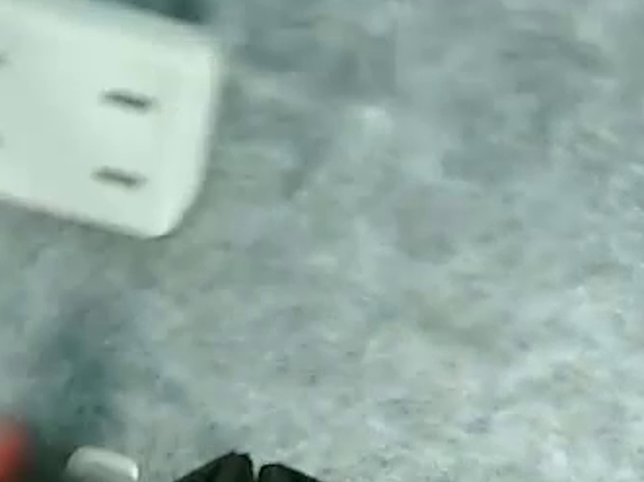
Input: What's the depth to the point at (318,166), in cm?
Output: The camera is 14.7 centimetres from the point at (318,166).
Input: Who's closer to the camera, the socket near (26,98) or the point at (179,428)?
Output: Looks like the socket near (26,98).
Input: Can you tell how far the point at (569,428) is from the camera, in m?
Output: Its depth is about 0.171 metres.
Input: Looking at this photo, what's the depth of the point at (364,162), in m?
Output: About 0.146 metres.
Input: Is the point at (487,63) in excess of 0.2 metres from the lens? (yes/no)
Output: no
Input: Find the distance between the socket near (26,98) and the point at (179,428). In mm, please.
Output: Roughly 75 millimetres in a straight line.
